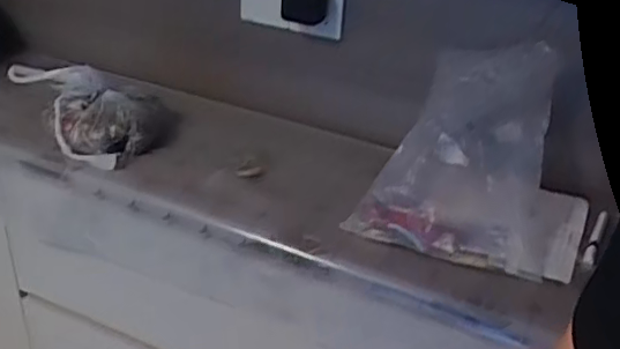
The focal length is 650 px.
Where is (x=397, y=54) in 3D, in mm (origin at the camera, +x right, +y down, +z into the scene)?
(142, -193, 1047)

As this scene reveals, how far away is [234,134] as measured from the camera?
3.290ft

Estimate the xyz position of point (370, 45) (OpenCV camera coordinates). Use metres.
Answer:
(0.095, -0.203, 1.020)

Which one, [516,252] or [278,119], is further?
[278,119]

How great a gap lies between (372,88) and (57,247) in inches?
21.83

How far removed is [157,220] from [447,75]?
0.439 meters

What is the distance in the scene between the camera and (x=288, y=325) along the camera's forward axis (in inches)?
34.13

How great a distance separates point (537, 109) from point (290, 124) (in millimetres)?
405

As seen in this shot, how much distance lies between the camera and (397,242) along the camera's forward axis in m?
0.781

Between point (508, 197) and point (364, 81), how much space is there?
0.336 meters

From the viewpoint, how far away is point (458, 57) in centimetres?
90.1

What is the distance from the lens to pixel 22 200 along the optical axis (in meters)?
0.963

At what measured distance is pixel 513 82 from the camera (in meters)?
0.825

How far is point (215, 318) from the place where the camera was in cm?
92.4

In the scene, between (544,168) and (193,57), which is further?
(193,57)

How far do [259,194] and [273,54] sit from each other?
24.5 centimetres

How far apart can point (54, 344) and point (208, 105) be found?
49.5cm

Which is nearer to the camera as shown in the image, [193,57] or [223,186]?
[223,186]

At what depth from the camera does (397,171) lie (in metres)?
0.797

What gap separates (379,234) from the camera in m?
0.786

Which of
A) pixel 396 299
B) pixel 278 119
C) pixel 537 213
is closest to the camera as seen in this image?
pixel 396 299

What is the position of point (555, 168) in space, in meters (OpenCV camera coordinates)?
(0.318, -0.008, 0.840)

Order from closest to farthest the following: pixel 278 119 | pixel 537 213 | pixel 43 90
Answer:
pixel 537 213, pixel 43 90, pixel 278 119
